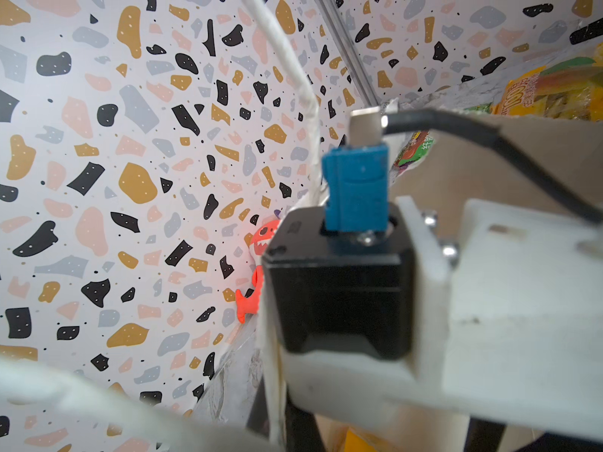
Depth comparison between pixel (478, 71) and pixel (214, 49): which is farther?
(A) pixel (478, 71)
(B) pixel (214, 49)
Answer:
(A)
Which of pixel (536, 64) and pixel (97, 113) is the camera farther from?
(A) pixel (536, 64)
(B) pixel (97, 113)
Answer:
(A)
Estimate depth: pixel (85, 263).
(A) 0.387 m
(B) 0.226 m
Answer:
(A)
Find the real distance, not the image one, between pixel (85, 263) and pixel (214, 49).
(A) 0.447 m
(B) 0.277 m
(C) 0.721 m
(D) 0.172 m
Answer:
(A)
